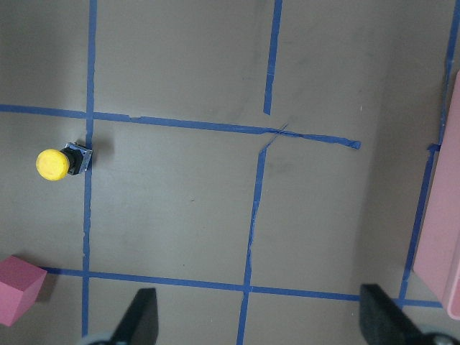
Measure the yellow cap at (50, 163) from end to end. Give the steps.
Actual size: about 3.9 cm
Opposite edges: (37, 157), (67, 172)
Size in pixels = sqrt((67 - 37)^2 + (172 - 157)^2) = 34 px
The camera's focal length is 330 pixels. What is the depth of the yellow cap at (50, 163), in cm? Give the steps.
Distance from the camera = focal length * actual size / size in pixels = 330 * 3.9 / 34 = 37.9 cm
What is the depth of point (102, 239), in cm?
49.1
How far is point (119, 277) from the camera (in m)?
0.500
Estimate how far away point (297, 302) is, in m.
0.506
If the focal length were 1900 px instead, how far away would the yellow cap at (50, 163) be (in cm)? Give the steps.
Distance from the camera = focal length * actual size / size in pixels = 1900 * 3.9 / 34 = 217.9 cm
